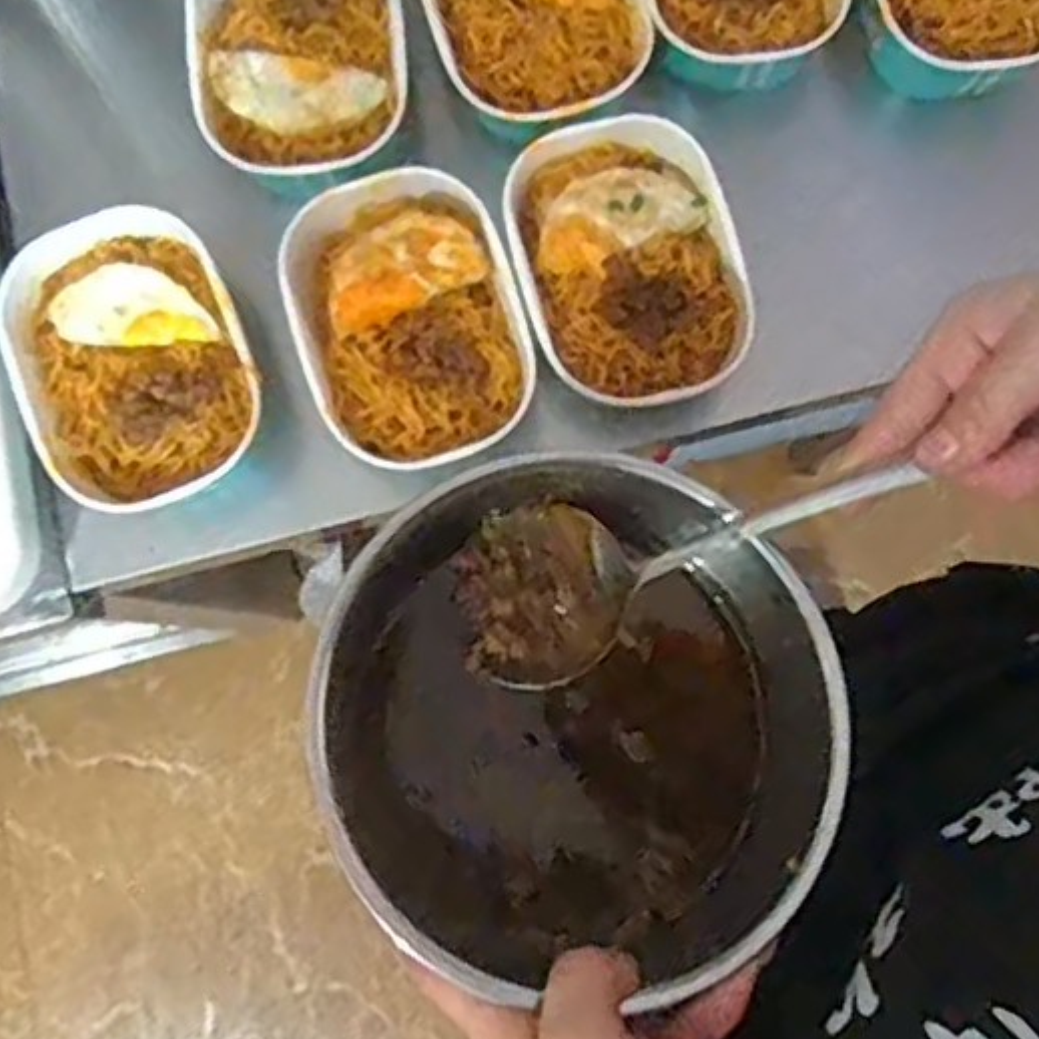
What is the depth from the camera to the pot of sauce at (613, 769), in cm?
38.6
